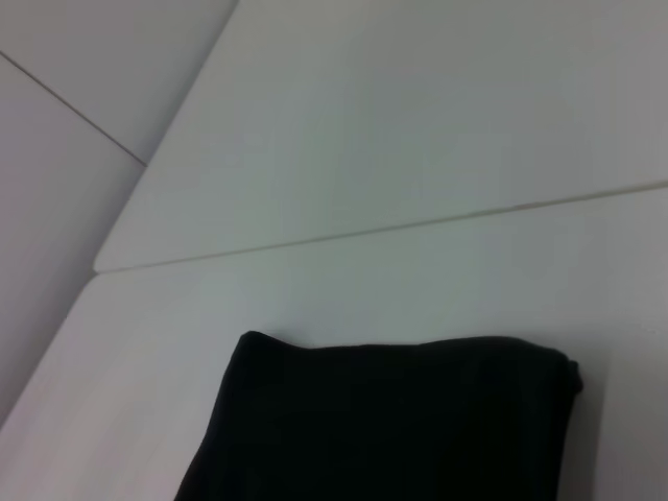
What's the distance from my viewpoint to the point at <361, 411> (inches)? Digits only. 14.7
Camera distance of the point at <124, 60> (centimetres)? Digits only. 85.9
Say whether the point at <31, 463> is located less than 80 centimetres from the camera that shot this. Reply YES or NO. YES
